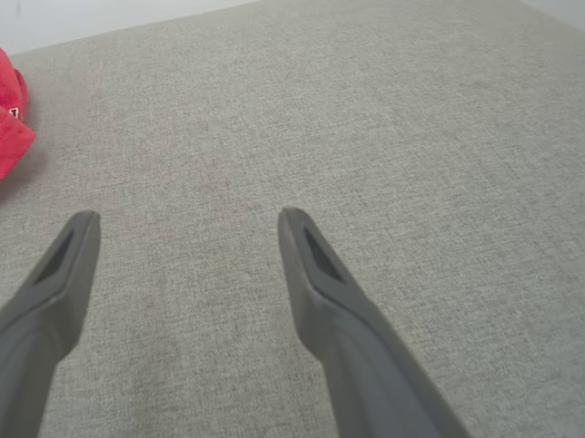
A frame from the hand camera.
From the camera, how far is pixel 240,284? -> That's 180 mm.
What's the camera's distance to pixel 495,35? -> Pixel 495,35 sits about 330 mm away.
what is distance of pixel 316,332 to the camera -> Its depth is about 87 mm.
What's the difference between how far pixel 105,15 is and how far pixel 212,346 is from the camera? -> Roughly 352 mm.
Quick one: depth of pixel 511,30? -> I'd say 339 mm.
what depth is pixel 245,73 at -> About 291 mm.
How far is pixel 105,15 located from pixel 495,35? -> It's about 432 mm.
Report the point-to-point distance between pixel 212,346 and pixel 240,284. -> Around 28 mm.
